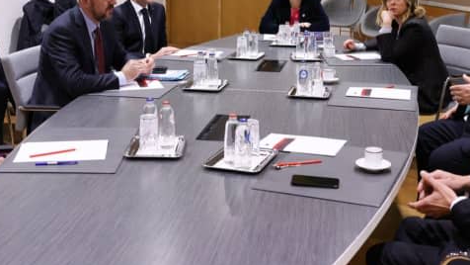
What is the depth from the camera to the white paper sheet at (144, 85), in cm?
356.4
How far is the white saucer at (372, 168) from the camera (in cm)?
223.6
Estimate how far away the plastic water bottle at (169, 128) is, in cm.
249.8
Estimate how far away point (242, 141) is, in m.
2.277
